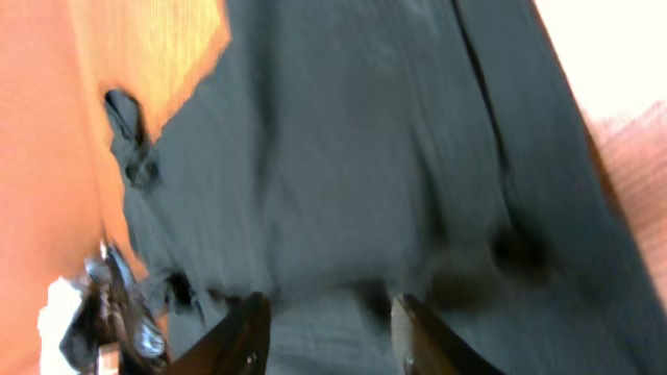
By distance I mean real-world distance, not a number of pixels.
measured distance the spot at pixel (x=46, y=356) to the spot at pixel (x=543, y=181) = 0.75m
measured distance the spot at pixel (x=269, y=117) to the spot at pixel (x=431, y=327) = 0.14m
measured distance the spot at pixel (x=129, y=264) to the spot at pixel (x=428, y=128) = 0.66m
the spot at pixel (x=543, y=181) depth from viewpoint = 0.10m
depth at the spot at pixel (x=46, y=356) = 0.55m
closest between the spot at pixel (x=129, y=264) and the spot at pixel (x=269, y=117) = the spot at pixel (x=269, y=117)
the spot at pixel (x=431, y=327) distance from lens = 0.07m
